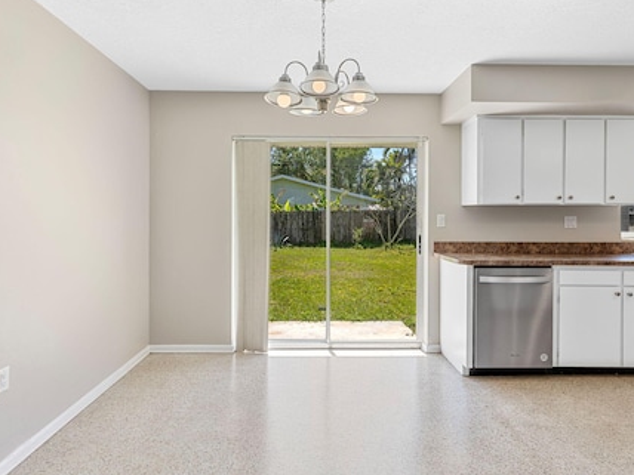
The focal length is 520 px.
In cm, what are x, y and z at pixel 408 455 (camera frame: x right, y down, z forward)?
(48, 115, 275)

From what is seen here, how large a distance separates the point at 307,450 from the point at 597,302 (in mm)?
2689

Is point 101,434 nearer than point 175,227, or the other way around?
point 101,434

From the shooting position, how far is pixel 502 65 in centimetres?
390

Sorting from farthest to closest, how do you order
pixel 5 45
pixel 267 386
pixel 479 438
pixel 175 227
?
pixel 175 227 → pixel 267 386 → pixel 479 438 → pixel 5 45

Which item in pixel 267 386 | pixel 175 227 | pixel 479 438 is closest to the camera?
pixel 479 438

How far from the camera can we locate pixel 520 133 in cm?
433

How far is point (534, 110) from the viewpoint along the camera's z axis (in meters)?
4.17

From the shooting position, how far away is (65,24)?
10.1 ft

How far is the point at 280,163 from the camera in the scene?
4.96 meters

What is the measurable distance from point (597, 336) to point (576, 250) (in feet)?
3.05

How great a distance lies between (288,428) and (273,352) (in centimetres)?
175

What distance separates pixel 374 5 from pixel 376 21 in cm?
24

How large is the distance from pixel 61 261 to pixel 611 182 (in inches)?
169

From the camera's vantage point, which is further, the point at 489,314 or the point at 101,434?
the point at 489,314

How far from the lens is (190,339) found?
15.9ft

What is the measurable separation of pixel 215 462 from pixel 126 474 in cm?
43

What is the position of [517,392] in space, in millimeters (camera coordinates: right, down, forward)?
(1444, 1117, 3748)

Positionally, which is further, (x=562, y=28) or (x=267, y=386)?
(x=267, y=386)

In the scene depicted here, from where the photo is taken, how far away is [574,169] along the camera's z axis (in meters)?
4.37

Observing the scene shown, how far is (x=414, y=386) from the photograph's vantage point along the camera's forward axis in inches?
152

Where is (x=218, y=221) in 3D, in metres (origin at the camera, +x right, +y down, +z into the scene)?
(-0.92, -0.15, 4.82)

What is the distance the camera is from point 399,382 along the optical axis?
3966 millimetres
